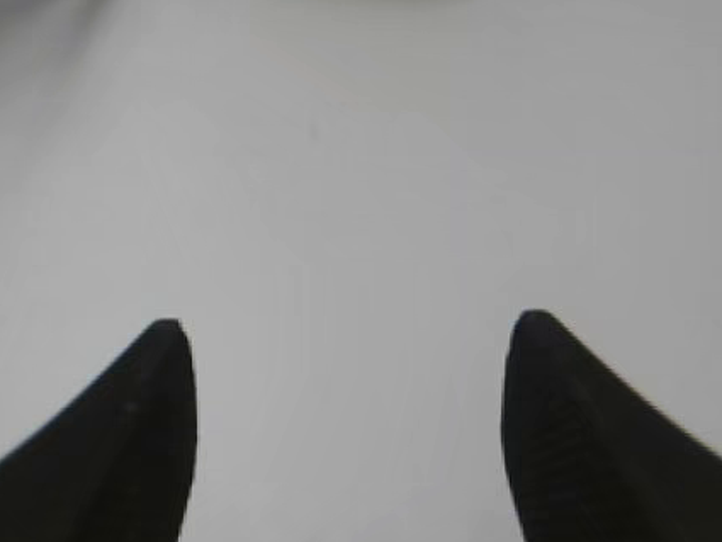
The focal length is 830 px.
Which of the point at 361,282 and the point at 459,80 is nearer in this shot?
the point at 361,282

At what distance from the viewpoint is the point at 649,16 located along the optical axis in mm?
494

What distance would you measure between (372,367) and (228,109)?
0.175 meters

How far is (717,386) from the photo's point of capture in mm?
357

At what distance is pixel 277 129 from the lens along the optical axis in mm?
440

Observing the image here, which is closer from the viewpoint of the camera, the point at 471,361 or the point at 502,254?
the point at 471,361

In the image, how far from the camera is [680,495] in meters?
0.077

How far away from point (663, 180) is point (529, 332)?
0.338 metres

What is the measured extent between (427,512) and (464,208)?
15.1 cm

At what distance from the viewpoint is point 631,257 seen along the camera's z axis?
394 millimetres

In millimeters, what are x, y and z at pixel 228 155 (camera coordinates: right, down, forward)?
(-69, -60, 430)

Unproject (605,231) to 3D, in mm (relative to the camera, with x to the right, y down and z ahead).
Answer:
(118, -19, 402)

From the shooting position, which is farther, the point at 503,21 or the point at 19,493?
the point at 503,21

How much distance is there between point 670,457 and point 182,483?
0.063 m

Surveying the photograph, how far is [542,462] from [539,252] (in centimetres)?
29.8

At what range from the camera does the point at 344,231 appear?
0.402 meters

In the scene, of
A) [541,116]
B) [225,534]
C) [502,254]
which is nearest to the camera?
[225,534]

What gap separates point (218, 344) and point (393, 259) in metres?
0.090

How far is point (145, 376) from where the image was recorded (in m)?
0.100

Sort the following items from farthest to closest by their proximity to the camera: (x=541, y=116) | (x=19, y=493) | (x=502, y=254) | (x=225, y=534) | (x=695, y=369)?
(x=541, y=116), (x=502, y=254), (x=695, y=369), (x=225, y=534), (x=19, y=493)

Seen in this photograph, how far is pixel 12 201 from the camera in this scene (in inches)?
16.22

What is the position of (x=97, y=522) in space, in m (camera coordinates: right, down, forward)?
(-0.025, 0.024, 0.082)

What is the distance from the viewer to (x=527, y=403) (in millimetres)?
109
